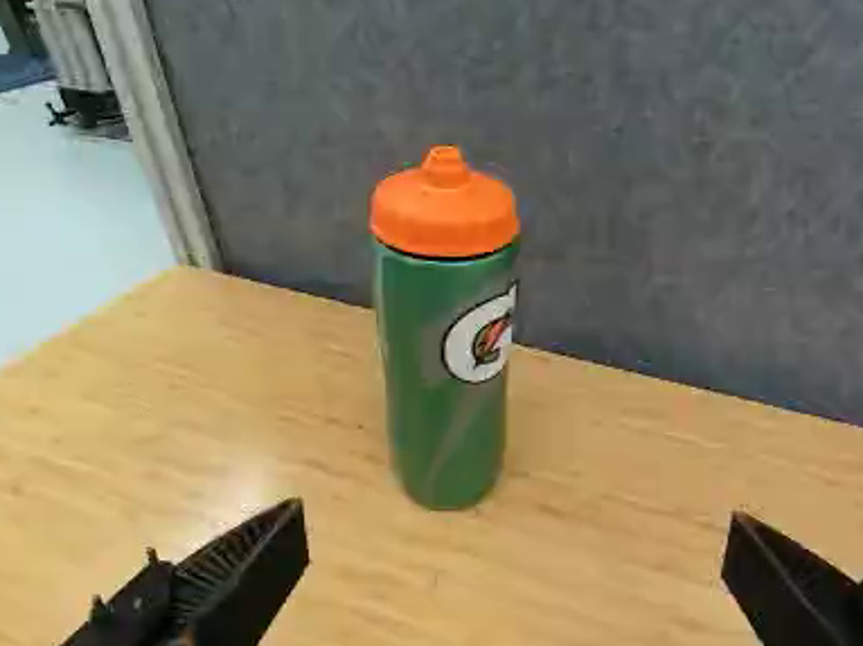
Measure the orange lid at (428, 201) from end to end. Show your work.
Actual size ≈ 6.5 cm
Opposite edges: (372, 201), (514, 201)
Size in pixels = 514 − 372 = 142 px
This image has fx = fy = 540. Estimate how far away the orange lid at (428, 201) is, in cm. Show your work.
Distance from the camera = focal length × actual size ÷ size in pixels = 540 × 6.5 ÷ 142 = 24.7 cm
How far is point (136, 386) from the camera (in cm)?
43.2
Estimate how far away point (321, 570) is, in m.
0.328
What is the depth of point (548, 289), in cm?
49.1
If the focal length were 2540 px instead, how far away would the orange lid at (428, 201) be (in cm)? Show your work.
Distance from the camera = focal length × actual size ÷ size in pixels = 2540 × 6.5 ÷ 142 = 116.3 cm
